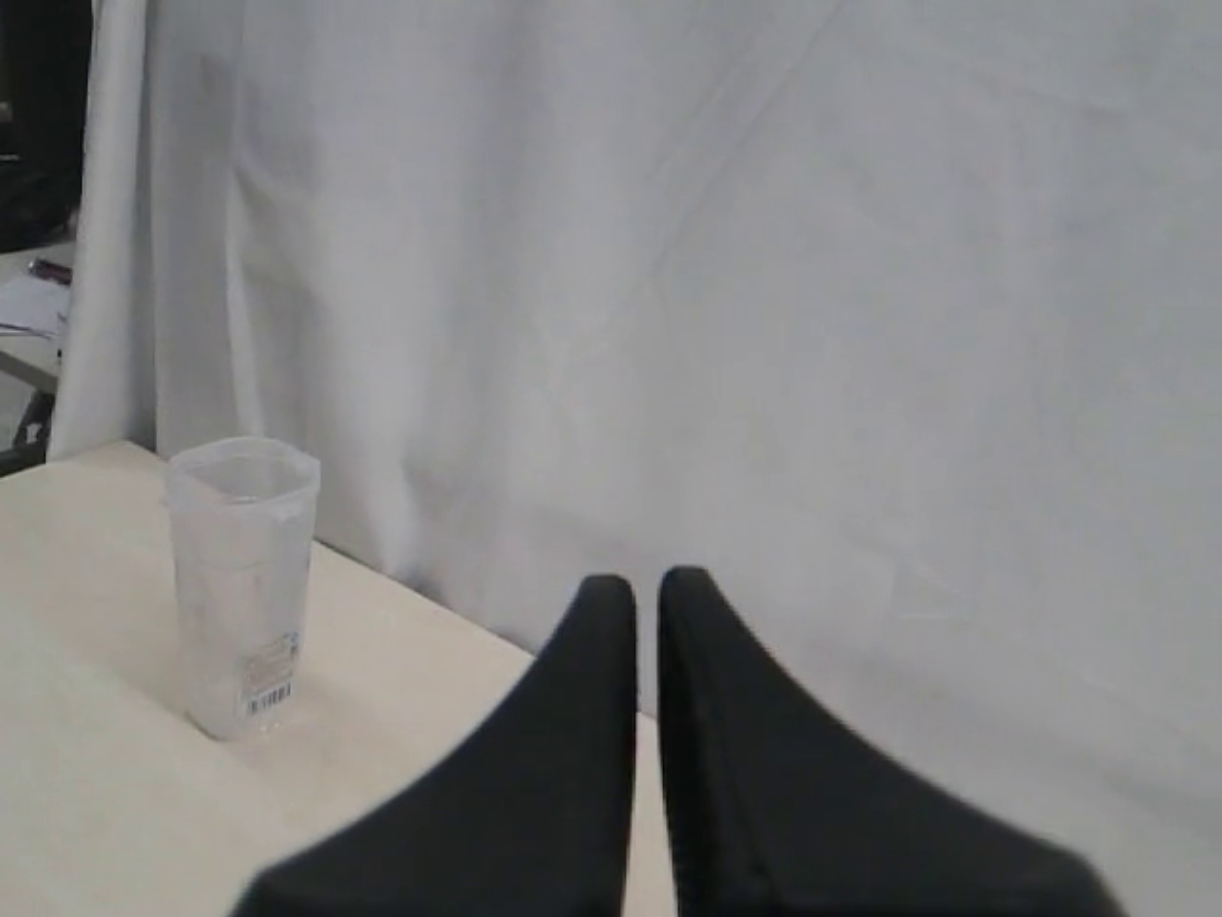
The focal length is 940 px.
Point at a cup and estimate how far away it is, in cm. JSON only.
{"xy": [226, 535], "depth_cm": 52.8}
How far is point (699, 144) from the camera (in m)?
0.576
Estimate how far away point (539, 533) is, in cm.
70.2
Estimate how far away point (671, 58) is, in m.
0.570
